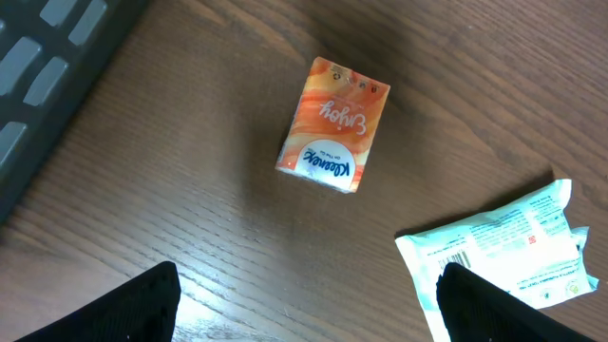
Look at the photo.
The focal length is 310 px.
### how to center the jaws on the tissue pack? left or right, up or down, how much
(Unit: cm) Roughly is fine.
2 centimetres to the right, 1 centimetre up

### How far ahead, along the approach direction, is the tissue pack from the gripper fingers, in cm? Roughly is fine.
11 centimetres

